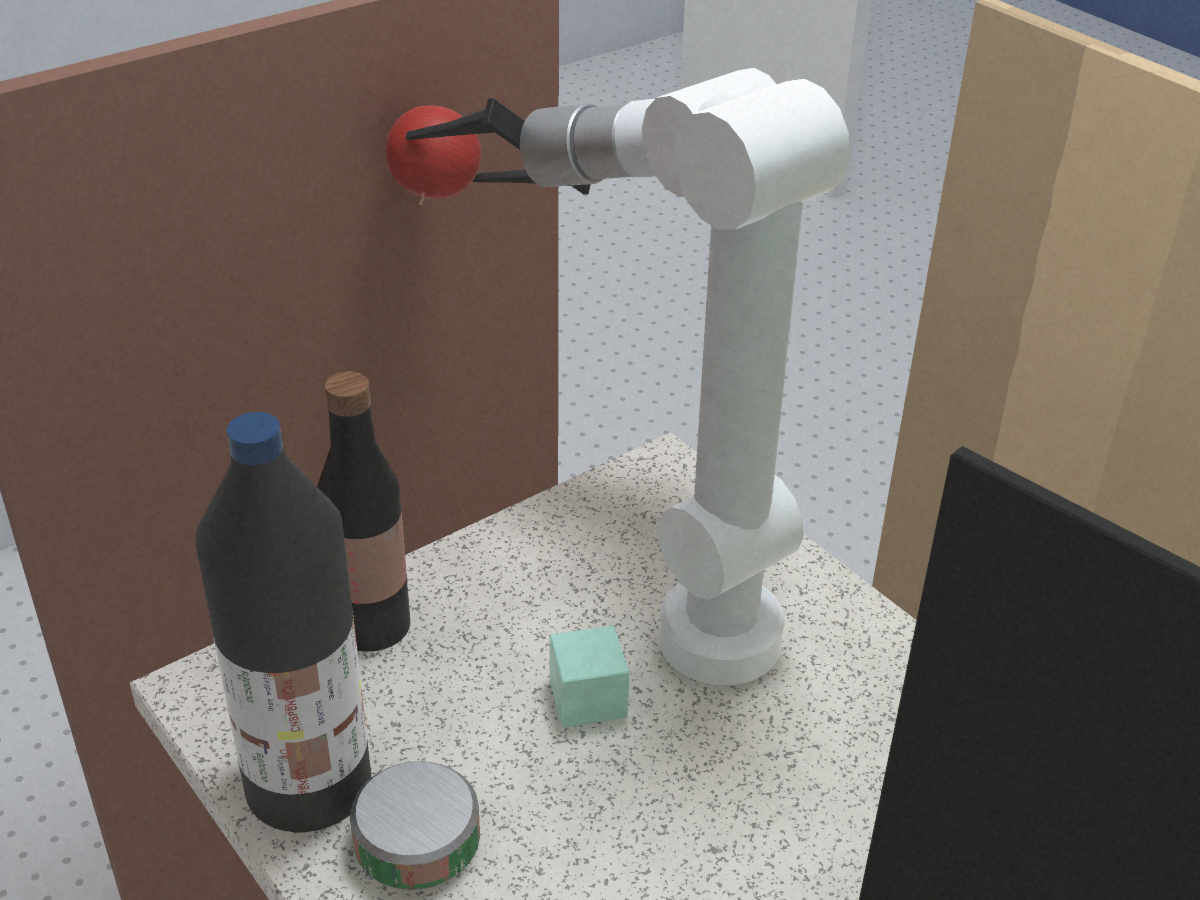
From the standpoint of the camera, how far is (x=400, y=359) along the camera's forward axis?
1.384 metres

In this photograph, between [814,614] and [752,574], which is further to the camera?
[814,614]

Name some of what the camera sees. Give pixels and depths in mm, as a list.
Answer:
- bottle (284, 633): 898 mm
- cube (588, 676): 1064 mm

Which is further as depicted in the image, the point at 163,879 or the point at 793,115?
the point at 163,879

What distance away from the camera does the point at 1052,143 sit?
4.405 feet

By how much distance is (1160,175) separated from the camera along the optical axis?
4.149ft

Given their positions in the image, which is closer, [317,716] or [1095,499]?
[317,716]

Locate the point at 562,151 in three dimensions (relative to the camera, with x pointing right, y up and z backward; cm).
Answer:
(-2.8, 22.2, -110.8)

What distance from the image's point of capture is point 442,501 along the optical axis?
151.7 centimetres

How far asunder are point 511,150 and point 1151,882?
2.990 feet

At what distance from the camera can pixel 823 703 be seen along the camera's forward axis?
1114 mm

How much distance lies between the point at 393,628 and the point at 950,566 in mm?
622

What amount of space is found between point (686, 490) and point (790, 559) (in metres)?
0.121

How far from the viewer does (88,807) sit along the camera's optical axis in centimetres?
194.6

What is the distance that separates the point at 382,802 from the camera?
0.990m

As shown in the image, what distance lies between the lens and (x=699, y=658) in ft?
3.640

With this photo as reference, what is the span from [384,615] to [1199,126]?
76.6cm

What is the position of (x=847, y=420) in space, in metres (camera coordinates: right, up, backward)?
(0.440, 0.052, -2.648)
